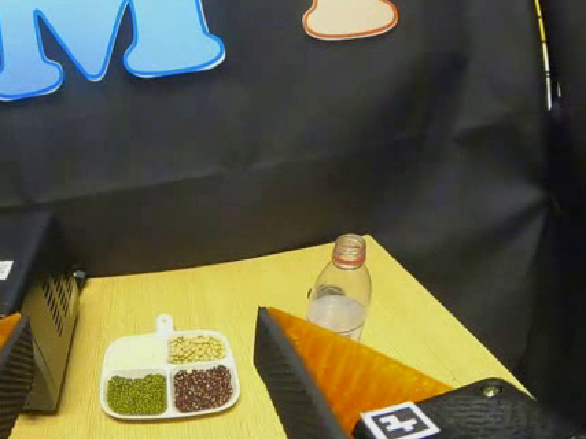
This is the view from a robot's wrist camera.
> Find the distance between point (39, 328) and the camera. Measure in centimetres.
It's roughly 37.1 centimetres from the lens.
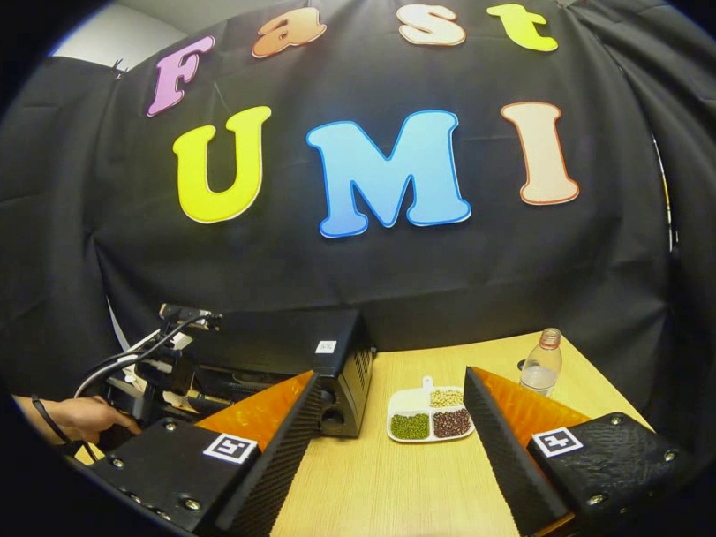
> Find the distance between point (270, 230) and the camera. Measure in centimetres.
It's roughly 64.1 centimetres from the lens.
